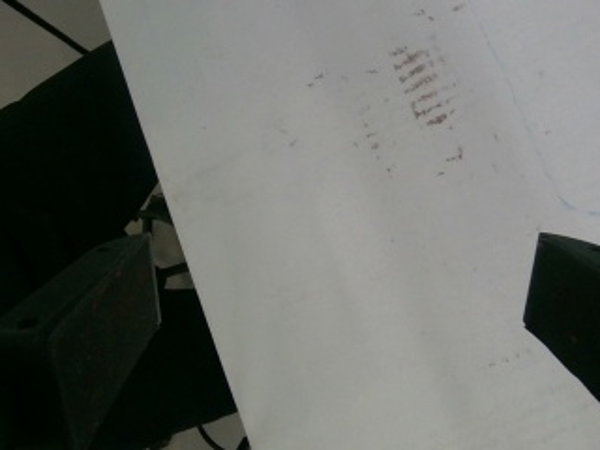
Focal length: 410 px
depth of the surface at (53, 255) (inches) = 18.2
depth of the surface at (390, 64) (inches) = 13.3
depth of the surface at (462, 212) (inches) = 12.7
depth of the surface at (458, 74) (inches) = 12.9
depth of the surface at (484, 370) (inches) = 12.4
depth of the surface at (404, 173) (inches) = 13.0
